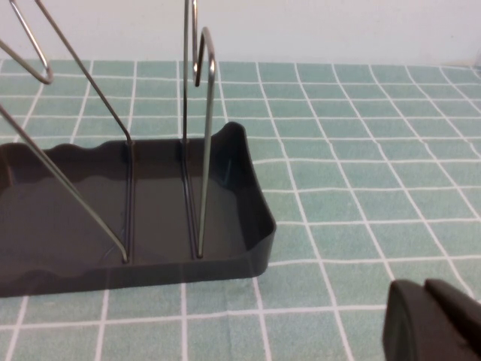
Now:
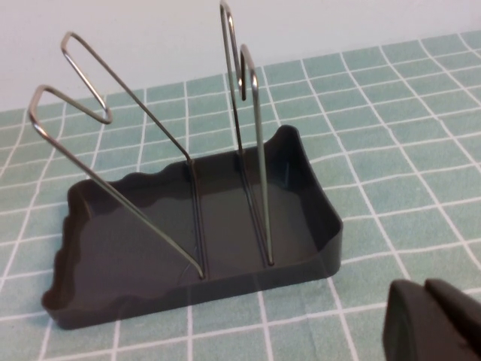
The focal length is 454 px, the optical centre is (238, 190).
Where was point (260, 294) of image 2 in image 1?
[183, 286]
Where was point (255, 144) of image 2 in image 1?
[201, 135]
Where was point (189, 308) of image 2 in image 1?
[106, 292]
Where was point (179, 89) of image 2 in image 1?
[129, 67]
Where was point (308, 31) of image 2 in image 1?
[267, 36]
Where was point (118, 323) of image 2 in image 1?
[26, 298]
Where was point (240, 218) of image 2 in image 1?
[174, 207]
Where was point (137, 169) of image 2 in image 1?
[71, 141]
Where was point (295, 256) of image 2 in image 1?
[224, 252]
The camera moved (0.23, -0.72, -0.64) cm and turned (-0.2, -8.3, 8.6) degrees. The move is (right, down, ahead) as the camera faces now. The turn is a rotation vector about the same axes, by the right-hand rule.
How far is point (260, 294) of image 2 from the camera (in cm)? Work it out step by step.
Same point in image 1: (183, 286)
Lens distortion: small
Corrected for the turn = (183, 286) rotated by (0.2, 8.3, -8.6) degrees = (264, 286)
Shift in y = 286 - 294 = -8 px, too small to triangulate
Depth ≈ 33.1 cm
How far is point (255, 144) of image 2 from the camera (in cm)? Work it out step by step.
Same point in image 1: (201, 135)
Lens distortion: small
Corrected for the turn = (201, 135) rotated by (0.2, 8.3, -8.6) degrees = (259, 135)
Shift in y = 135 - 144 = -9 px, too small to triangulate
Depth ≈ 47.5 cm
